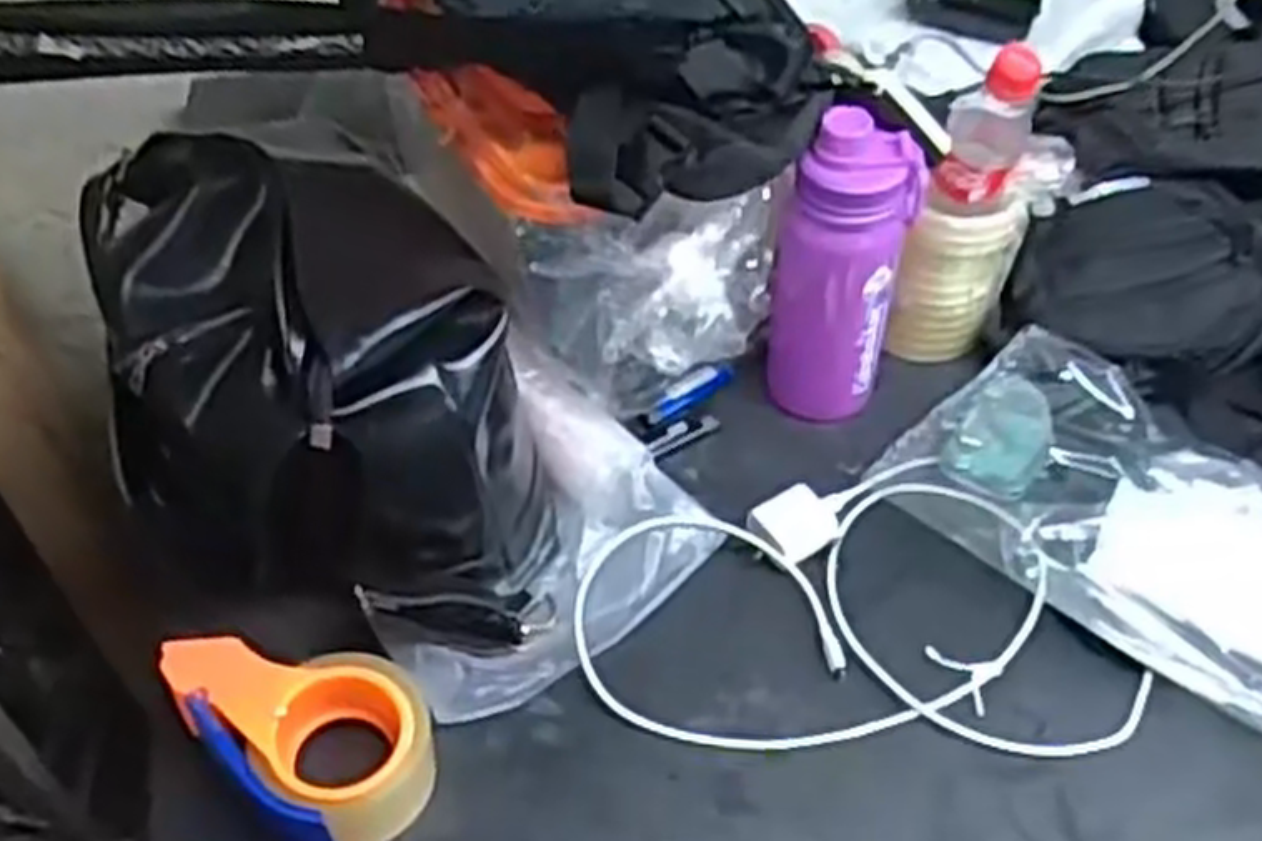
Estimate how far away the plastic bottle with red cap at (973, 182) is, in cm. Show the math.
Endpoints: (1028, 43), (918, 363)
Real size ≈ 22.6 cm
Apparent size = √((1028 − 918)² + (363 − 43)²) = 338 px
Focal length ≈ 1250 px
Depth = focal length × real size / apparent size = 1250 × 22.6 / 338 = 83.6 cm
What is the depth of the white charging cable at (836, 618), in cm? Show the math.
Endpoints: (579, 659), (1153, 674)
Real size ≈ 35.0 cm
Apparent size = √((1153 − 579)² + (674 − 659)²) = 574 px
Depth = focal length × real size / apparent size = 1250 × 35.0 / 574 = 76.2 cm
